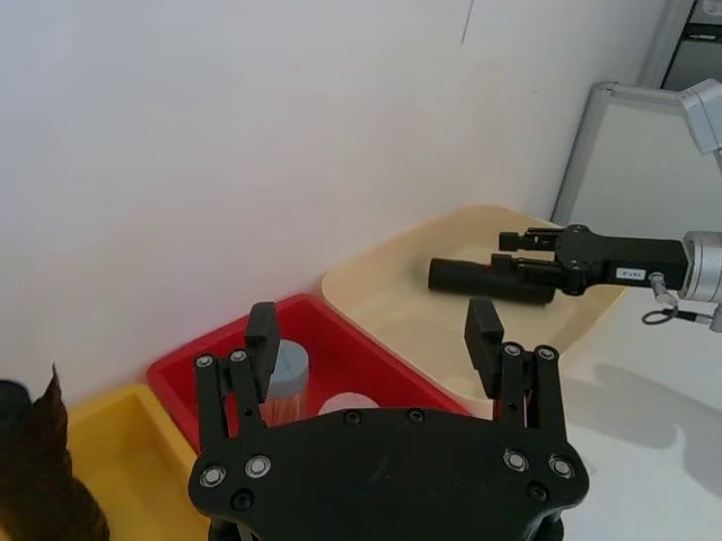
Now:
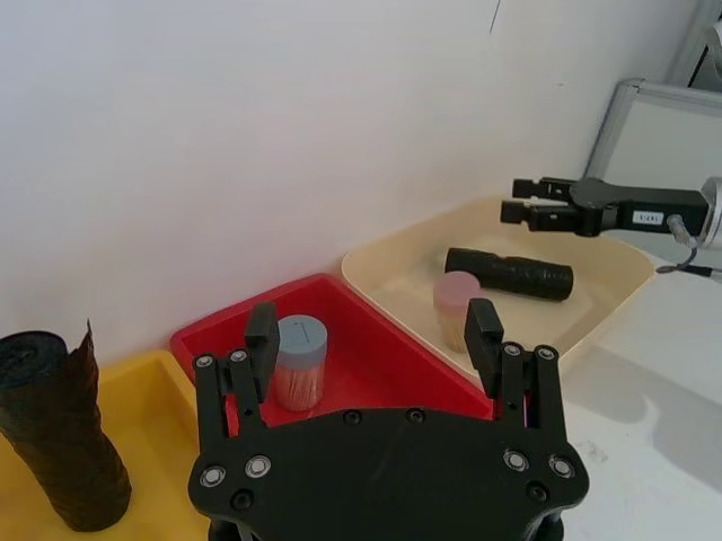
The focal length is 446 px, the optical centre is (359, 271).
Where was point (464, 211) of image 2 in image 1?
[445, 221]
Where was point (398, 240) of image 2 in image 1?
[379, 255]
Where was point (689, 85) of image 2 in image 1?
[662, 84]
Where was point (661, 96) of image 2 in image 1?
[634, 98]
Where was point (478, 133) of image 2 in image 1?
[455, 144]
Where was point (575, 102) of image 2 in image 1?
[551, 107]
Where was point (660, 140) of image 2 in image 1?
[636, 141]
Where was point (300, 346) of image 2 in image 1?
[281, 373]
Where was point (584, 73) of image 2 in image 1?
[558, 79]
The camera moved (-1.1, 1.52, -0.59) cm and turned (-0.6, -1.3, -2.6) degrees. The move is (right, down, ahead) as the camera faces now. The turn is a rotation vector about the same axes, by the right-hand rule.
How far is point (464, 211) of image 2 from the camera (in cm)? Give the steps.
Match in image 1: (445, 221)
Lens distortion: small
With the camera's turn undone = (445, 221) rotated by (0.6, 1.3, 2.6) degrees = (458, 220)
Shift in y = 220 - 211 = 9 px, too small to triangulate
Depth ~ 68.1 cm
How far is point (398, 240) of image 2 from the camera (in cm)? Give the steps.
Match in image 1: (379, 255)
Lens distortion: small
With the camera's turn undone = (379, 255) rotated by (0.6, 1.3, 2.6) degrees = (390, 251)
Shift in y = 251 - 240 = 11 px
Pixels from centre = 251 - 271 = -20 px
Depth = (focal length * move down - pixels from centre * move ahead) / shift = (446 * 1.52 - (-20) * (-0.59)) / 11 = (677.92 - 11.8) / 11 = 666.12 / 11 = 60.6 cm
